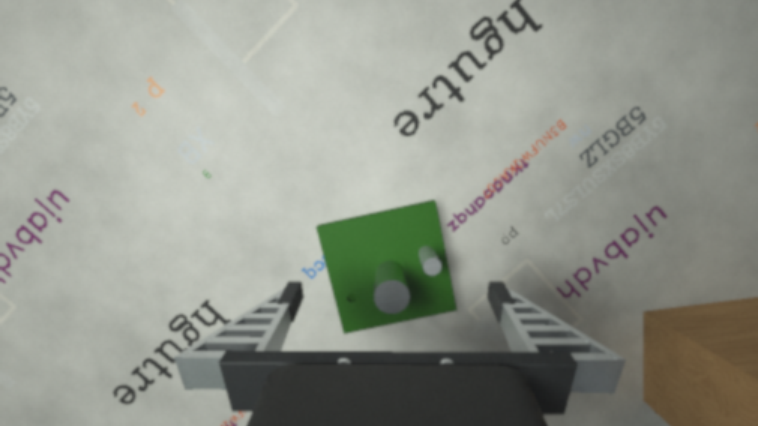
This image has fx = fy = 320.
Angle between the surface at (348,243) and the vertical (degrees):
90°
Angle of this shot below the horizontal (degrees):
80°
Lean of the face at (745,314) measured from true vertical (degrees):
0°
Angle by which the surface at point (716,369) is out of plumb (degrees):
0°
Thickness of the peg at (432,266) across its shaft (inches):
0.4 inches
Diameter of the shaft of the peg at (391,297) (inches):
0.8 inches
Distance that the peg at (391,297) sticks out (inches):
1.4 inches
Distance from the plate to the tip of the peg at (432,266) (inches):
1.0 inches
